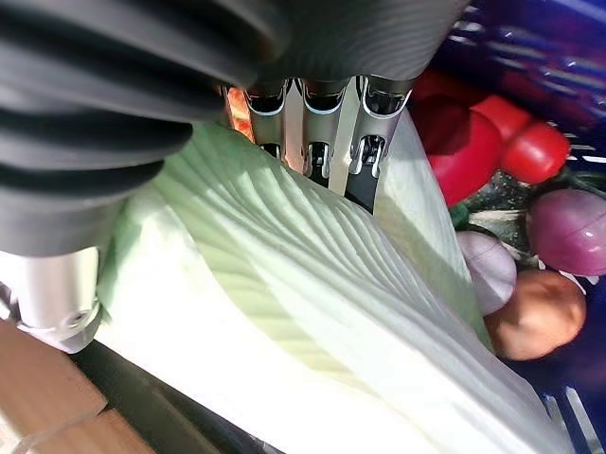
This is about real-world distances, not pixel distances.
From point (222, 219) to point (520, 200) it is 29.6 centimeters.
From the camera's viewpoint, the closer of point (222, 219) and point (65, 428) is point (222, 219).
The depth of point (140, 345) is 9.4 centimeters.
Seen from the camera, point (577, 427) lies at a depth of 20.7 centimeters.
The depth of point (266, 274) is 8.9 centimeters.
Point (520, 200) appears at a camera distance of 27.2 centimeters.
